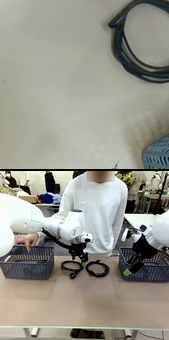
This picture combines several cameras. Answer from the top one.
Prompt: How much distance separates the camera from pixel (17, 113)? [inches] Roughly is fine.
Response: The camera is 13 in from pixel (17, 113).

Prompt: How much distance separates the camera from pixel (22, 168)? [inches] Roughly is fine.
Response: The camera is 13 in from pixel (22, 168).

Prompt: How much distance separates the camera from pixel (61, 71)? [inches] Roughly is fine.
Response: The camera is 14 in from pixel (61, 71).

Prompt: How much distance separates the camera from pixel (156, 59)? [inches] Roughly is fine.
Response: The camera is 16 in from pixel (156, 59).

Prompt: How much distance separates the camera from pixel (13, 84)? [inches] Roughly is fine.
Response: The camera is 14 in from pixel (13, 84).

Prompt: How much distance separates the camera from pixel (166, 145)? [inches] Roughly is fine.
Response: The camera is 12 in from pixel (166, 145).

